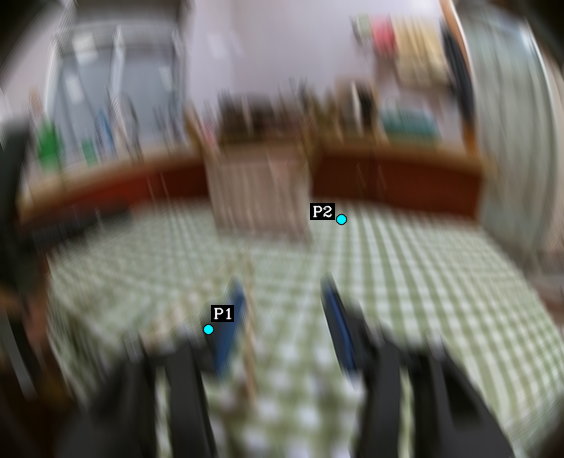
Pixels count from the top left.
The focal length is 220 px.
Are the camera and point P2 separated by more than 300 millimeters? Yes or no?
yes
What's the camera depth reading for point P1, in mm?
83
